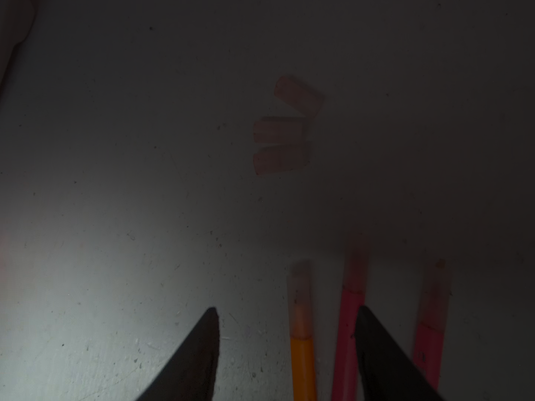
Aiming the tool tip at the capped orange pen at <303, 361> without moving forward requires one inch to the right and three inches down.
